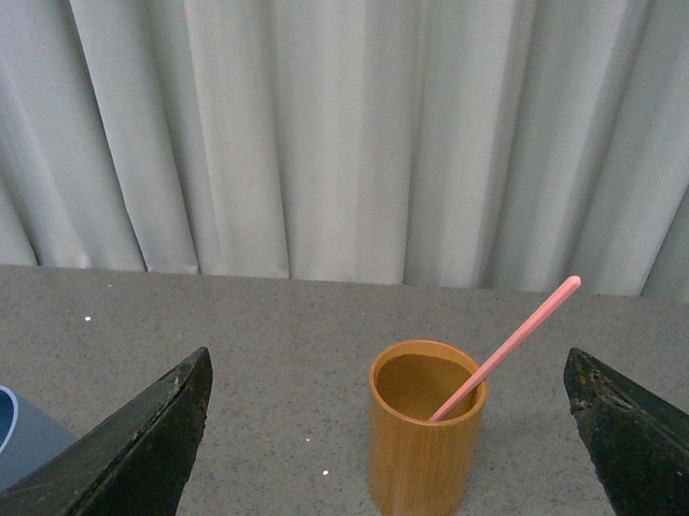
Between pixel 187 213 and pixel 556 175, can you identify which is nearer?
pixel 556 175

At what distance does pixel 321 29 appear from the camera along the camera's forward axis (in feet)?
1.615

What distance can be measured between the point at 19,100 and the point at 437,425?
625 mm

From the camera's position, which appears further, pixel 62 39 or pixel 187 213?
pixel 187 213

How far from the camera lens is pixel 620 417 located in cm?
8.1

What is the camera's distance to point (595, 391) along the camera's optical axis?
8.8cm

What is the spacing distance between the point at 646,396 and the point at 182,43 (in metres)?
0.584

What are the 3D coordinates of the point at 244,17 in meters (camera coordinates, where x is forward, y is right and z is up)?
(0.469, -0.111, 0.272)

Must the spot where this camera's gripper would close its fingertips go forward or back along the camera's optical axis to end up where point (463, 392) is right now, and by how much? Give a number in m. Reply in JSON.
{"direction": "forward", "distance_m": 0.199}

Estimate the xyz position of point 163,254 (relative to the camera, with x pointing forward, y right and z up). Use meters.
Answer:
(0.644, -0.275, 0.014)

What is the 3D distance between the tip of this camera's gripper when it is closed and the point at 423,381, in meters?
0.262

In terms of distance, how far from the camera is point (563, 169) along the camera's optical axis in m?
0.560

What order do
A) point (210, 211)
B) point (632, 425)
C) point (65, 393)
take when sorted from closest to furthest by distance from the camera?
point (632, 425) < point (65, 393) < point (210, 211)

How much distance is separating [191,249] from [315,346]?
0.876 ft

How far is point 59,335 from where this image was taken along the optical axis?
54.1cm

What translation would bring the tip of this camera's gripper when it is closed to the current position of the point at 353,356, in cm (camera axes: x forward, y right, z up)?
(40.7, 0.2, -8.8)

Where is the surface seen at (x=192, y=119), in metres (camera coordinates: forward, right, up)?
(0.561, -0.201, 0.189)

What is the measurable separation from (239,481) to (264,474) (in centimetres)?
2.2

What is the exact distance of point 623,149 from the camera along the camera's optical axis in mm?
571

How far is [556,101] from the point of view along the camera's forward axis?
0.539 m

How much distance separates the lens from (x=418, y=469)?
0.987ft

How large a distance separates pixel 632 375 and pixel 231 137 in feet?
1.799

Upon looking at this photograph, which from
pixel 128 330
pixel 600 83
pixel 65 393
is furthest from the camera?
pixel 128 330

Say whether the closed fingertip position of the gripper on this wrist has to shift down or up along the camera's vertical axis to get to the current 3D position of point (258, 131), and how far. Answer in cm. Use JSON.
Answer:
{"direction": "up", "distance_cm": 18.7}

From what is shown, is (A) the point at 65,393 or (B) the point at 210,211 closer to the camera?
(A) the point at 65,393

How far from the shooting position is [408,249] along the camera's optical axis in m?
0.659

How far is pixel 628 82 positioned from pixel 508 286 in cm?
32.0
